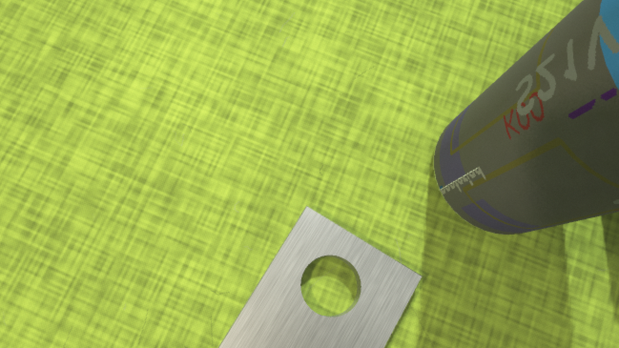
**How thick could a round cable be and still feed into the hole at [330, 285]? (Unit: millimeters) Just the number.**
27

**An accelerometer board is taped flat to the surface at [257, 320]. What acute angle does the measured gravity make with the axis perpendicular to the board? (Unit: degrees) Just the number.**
0

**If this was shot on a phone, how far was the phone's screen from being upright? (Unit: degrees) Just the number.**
73

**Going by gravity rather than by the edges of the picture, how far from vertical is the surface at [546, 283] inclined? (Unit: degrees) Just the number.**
90

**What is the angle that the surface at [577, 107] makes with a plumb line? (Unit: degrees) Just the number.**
0

